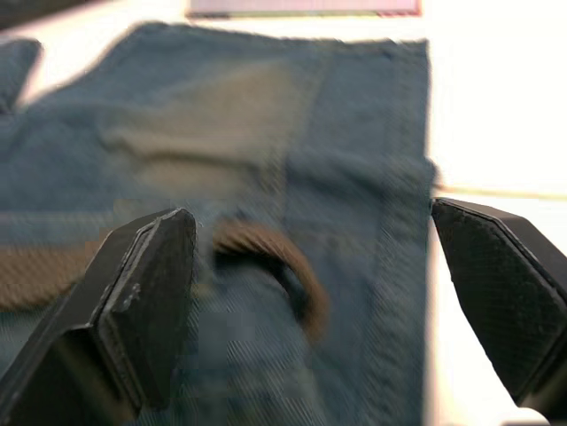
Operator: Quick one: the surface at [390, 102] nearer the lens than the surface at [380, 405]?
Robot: Nope
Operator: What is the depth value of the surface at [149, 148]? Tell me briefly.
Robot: 8.6 inches.
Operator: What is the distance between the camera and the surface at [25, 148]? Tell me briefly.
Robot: About 9.0 inches.
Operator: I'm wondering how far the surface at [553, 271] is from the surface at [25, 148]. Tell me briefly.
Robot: roughly 11.1 inches
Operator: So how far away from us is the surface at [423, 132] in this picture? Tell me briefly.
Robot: Somewhere near 8.2 inches.
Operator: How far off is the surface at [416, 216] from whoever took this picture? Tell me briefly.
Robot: Around 6.8 inches.
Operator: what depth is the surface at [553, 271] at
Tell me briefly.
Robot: 2.4 inches or so.
